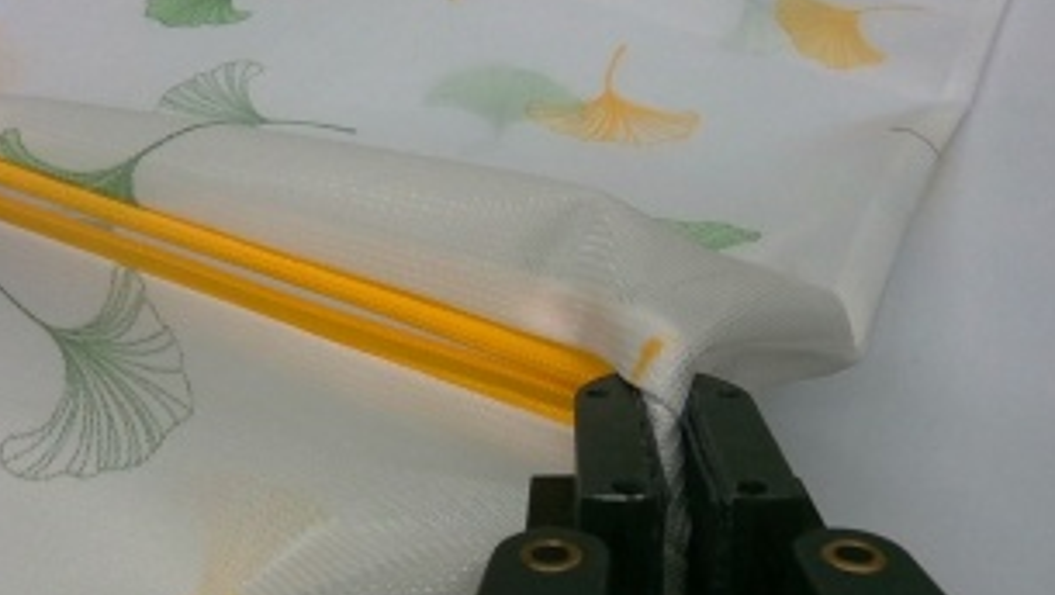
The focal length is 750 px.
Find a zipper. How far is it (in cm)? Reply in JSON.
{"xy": [399, 326], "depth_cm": 16.0}
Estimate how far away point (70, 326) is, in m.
0.18
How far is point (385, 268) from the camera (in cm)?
15.7
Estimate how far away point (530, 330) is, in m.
0.14
